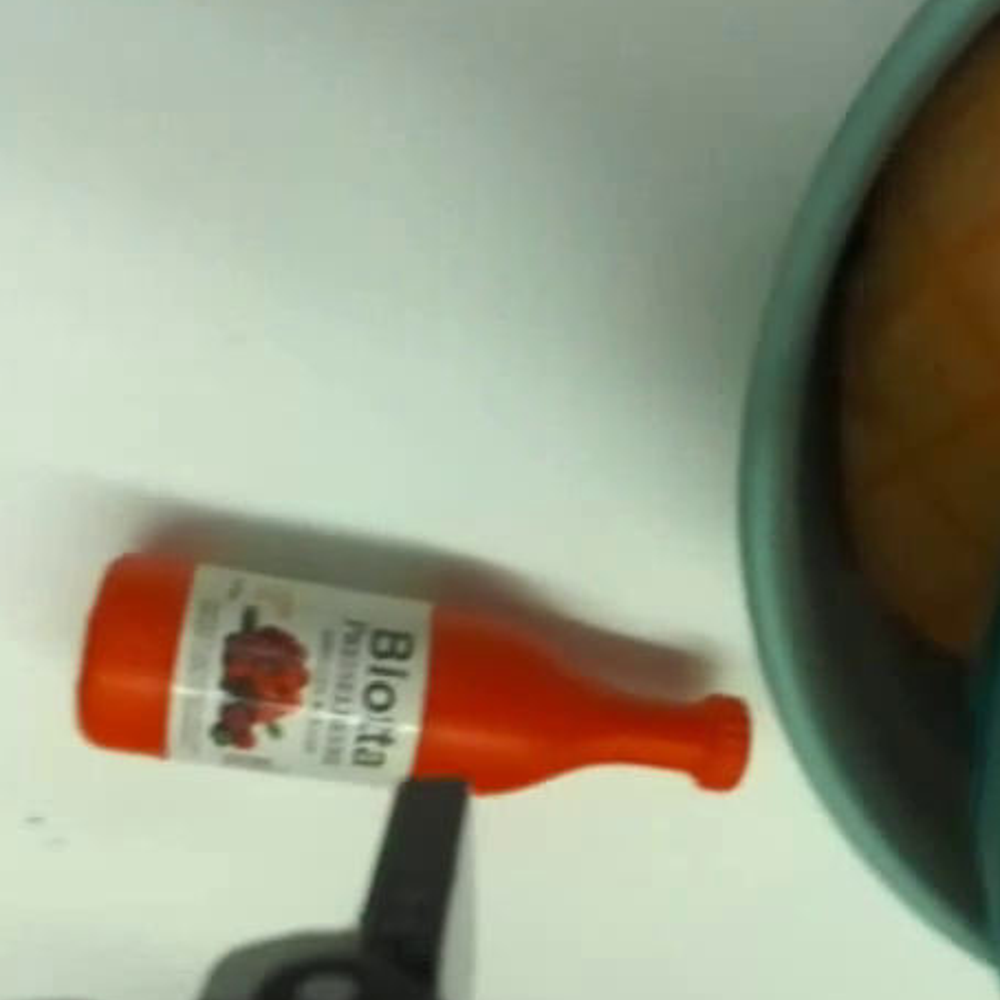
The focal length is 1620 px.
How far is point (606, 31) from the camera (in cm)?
25.2
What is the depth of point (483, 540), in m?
0.278
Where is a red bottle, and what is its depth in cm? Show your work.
Pixel: (274, 675)
Edges: (87, 644), (747, 754)
Apparent size = √((747 − 87)² + (754 − 644)²) = 669 px
Physical size ≈ 10.8 cm
Depth = focal length × physical size / apparent size = 1620 × 10.8 / 669 = 26.2 cm
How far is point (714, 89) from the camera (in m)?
0.257
